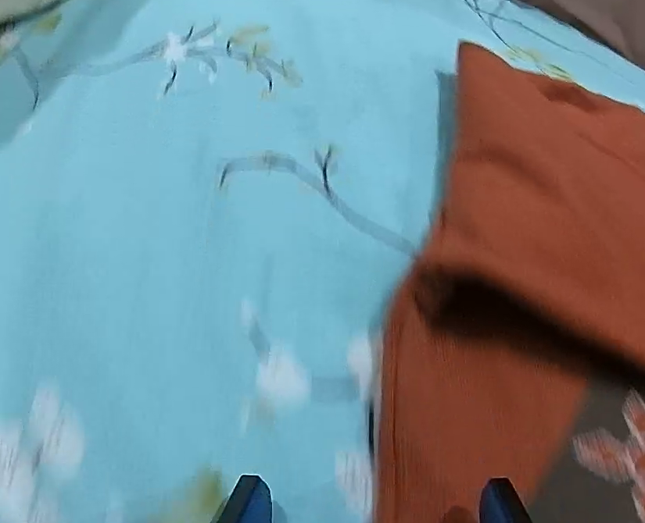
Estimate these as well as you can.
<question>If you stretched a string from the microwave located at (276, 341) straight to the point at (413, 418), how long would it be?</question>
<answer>I'd need a view that shows the microwave, and this one doesn't.</answer>
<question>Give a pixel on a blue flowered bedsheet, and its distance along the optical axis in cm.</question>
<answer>(111, 268), 16.0 centimetres</answer>
